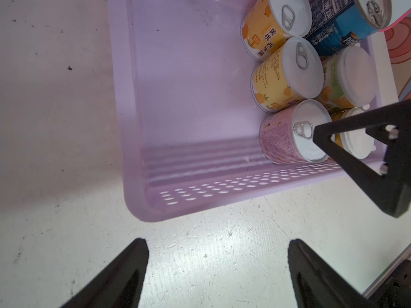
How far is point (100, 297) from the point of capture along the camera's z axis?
0.221ft

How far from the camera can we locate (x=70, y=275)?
165 mm

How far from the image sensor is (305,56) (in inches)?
8.32

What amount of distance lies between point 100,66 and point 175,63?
8.1 cm

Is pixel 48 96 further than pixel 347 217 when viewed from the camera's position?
No

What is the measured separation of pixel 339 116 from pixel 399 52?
0.482 meters

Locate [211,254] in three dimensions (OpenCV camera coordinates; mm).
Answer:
(9, 115, 212)

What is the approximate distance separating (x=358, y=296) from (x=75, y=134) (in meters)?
0.223

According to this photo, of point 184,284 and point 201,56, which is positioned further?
point 201,56

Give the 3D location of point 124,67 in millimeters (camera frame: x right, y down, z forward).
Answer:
(-54, -54, 118)

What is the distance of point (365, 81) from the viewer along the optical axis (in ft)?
0.694

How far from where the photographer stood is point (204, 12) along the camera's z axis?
23.3cm

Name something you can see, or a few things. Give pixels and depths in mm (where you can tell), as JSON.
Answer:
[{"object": "blue can", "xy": [344, 29], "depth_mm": 202}, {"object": "pink can", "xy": [282, 141], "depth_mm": 211}, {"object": "lavender basket", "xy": [183, 197]}]

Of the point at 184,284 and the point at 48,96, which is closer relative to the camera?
the point at 48,96

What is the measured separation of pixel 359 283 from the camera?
12.04 inches

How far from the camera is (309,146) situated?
20.2 centimetres

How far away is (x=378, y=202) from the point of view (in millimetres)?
111

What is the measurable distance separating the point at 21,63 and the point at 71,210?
0.132 m
